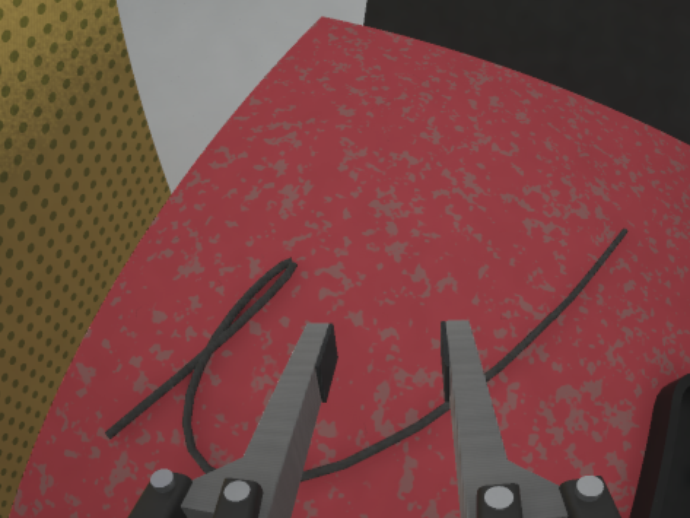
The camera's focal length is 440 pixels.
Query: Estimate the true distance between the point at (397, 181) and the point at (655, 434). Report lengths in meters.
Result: ~0.241 m.
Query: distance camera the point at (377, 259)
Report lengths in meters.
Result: ~0.269 m.
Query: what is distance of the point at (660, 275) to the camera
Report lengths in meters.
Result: ~0.273 m.
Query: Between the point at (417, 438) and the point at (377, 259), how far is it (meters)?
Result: ~0.110 m.
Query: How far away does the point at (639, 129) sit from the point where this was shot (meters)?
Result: ~0.370 m.
